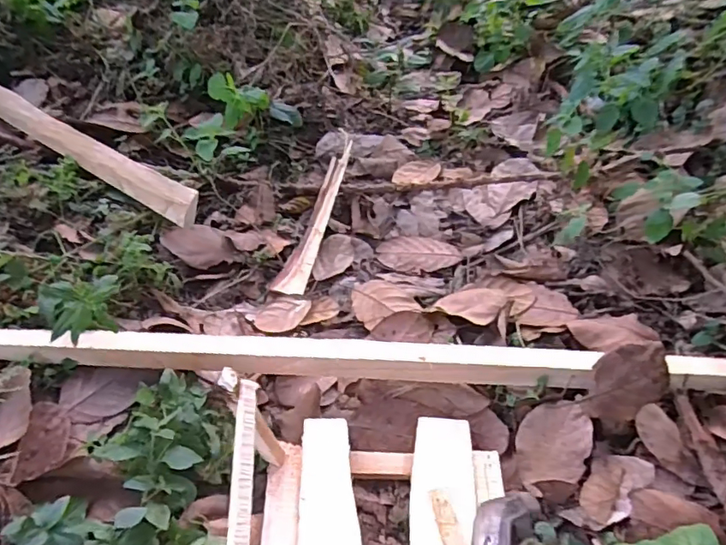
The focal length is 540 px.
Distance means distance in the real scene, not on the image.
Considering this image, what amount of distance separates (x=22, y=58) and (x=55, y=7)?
12.4 cm

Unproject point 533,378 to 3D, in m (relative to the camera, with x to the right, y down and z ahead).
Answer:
(0.192, 0.120, 0.629)

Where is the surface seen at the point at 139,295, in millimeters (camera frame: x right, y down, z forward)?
(-313, 32, 726)

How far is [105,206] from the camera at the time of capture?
0.73 metres

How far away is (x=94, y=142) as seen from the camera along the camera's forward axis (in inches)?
33.44

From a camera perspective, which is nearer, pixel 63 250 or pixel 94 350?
pixel 94 350

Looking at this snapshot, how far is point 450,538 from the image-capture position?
0.45 meters

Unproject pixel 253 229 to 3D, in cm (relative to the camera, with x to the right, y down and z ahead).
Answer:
(-16.8, -6.6, 81.1)

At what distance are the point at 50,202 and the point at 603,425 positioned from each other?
81.2cm

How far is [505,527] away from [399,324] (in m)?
0.36

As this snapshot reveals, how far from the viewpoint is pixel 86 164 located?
829 millimetres

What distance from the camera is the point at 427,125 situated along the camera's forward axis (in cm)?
101.6

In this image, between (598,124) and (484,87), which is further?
(484,87)

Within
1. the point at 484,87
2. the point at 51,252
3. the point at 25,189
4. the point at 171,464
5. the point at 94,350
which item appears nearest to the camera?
the point at 171,464

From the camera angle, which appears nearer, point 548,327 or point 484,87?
point 548,327

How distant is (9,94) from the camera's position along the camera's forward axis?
0.92 m

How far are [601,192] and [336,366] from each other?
51.0 centimetres

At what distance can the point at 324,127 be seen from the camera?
3.292 feet

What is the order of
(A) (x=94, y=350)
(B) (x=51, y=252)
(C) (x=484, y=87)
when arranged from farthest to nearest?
(C) (x=484, y=87) → (B) (x=51, y=252) → (A) (x=94, y=350)

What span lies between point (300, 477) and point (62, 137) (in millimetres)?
693

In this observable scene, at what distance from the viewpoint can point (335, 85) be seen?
3.516 ft

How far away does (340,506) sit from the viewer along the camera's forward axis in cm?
56.6

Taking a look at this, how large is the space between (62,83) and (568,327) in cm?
100.7
